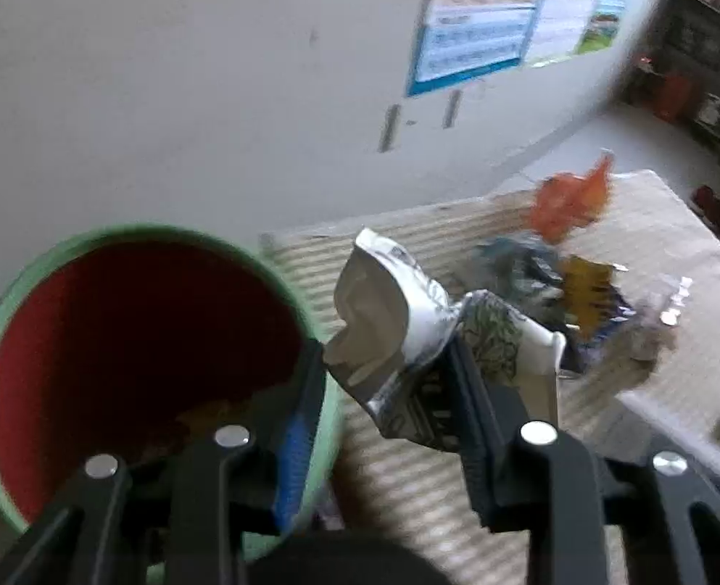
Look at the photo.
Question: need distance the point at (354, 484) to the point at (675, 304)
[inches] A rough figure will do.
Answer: 11 in

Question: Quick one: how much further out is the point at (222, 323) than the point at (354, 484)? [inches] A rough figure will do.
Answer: 4 in

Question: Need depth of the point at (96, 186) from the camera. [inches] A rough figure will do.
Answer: 15 in

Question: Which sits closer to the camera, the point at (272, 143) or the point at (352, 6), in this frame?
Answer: the point at (352, 6)

